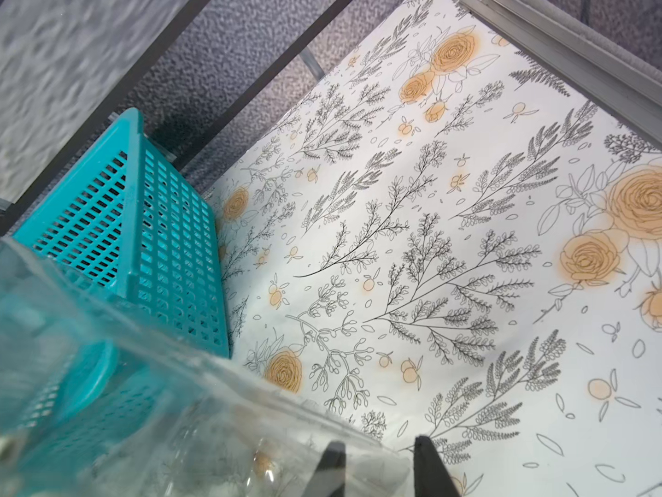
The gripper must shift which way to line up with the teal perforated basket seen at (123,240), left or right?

left

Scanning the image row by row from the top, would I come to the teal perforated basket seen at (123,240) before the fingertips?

yes

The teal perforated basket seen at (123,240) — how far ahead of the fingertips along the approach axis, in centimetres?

approx. 13.4 centimetres

